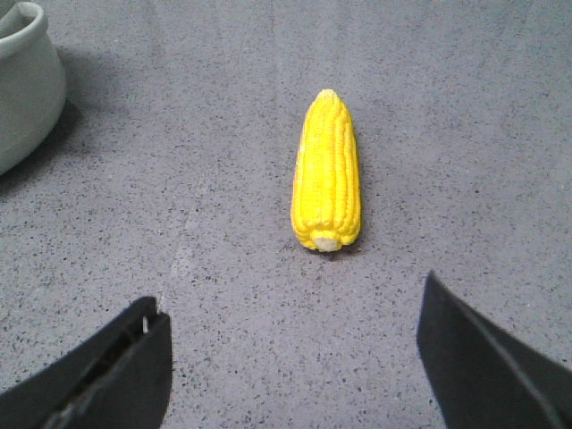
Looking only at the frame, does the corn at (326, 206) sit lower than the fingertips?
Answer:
No.
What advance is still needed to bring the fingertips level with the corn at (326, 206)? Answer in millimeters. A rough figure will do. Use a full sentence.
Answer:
Projected onto the approach axis, the distance from the fingertips to the corn comes to 189 mm.
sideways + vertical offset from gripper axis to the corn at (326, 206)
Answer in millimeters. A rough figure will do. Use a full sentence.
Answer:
To line the gripper up with the corn at (326, 206) in its own frame, it should move 26 mm to the right and 38 mm down.
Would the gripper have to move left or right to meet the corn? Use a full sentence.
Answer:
To line up with the corn, the gripper must shift right.
